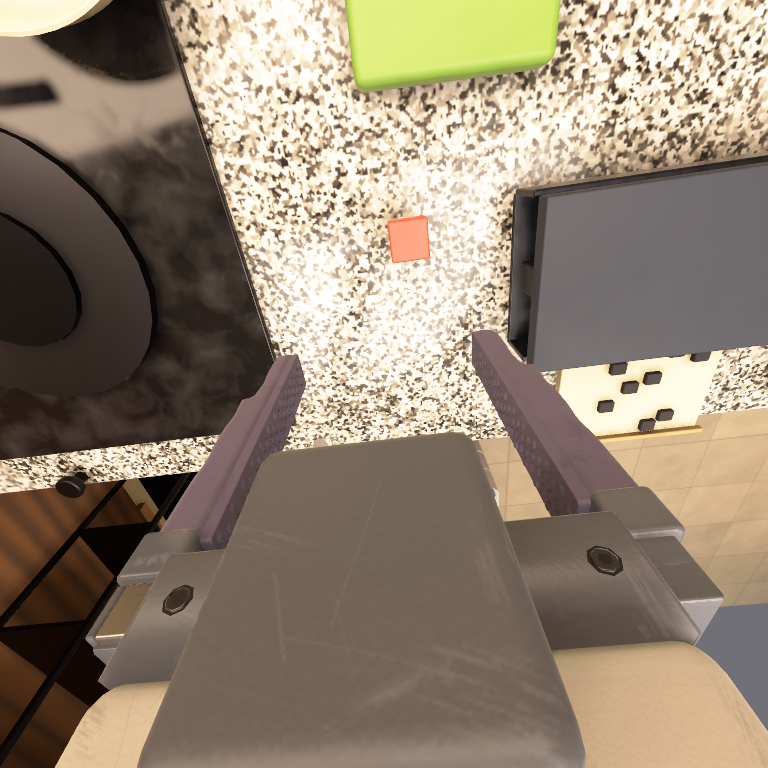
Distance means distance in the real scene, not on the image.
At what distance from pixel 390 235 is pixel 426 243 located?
1.25 inches

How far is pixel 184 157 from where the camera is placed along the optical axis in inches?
12.61

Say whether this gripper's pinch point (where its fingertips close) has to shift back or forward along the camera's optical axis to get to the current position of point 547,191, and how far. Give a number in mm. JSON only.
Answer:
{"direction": "forward", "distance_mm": 131}

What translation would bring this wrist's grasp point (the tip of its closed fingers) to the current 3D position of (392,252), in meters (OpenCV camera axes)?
(0.006, -0.103, 0.139)

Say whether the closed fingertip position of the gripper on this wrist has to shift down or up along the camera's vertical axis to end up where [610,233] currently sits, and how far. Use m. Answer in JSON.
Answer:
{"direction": "up", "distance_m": 0.112}

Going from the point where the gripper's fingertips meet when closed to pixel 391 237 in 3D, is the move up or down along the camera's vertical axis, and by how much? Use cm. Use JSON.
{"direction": "up", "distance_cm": 11.3}

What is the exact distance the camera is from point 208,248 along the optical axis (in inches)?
14.15

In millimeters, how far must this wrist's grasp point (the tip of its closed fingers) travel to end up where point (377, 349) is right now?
260

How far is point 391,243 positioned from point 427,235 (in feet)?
0.103

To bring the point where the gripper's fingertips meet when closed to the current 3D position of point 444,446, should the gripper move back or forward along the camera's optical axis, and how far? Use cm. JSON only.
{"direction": "back", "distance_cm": 12.1}

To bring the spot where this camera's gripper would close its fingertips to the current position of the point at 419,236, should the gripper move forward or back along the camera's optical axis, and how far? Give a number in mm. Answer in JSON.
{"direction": "forward", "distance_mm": 133}

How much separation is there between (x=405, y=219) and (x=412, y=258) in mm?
32

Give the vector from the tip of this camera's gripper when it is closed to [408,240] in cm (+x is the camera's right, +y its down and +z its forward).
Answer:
(2.0, -11.1, 13.4)

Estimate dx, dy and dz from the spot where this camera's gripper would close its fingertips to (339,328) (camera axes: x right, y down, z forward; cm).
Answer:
(-5.3, -5.3, 24.5)

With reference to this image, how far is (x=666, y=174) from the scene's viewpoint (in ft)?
0.965

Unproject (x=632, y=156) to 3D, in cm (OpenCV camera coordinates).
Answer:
(23.4, -21.4, 33.1)

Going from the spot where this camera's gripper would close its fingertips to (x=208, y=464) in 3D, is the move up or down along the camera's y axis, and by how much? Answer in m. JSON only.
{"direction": "down", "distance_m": 0.036}

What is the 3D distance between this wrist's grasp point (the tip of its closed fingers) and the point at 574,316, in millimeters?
241

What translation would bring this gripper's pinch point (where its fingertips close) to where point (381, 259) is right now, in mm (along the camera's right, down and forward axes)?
(-4, -121, 207)

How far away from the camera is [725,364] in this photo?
0.444 meters
